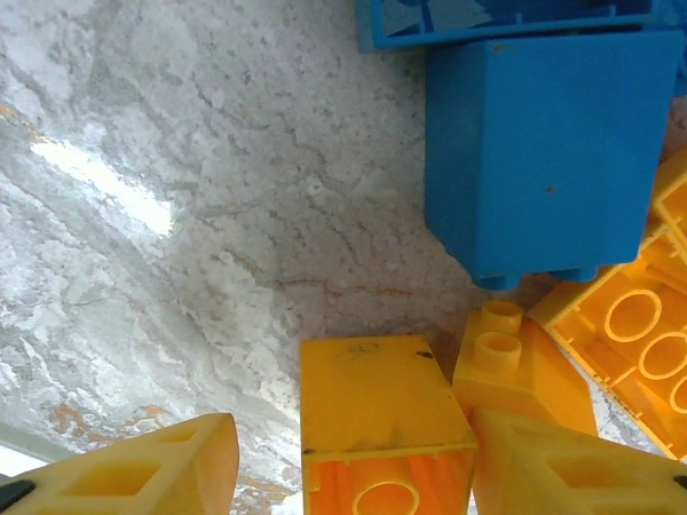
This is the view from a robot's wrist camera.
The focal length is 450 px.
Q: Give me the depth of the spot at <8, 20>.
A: 8 centimeters
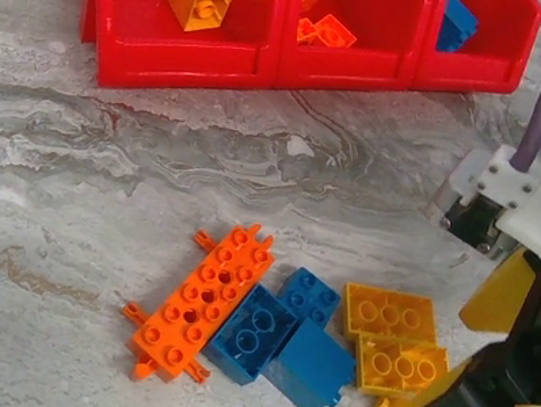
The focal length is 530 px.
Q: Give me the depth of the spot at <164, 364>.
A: 27 centimeters
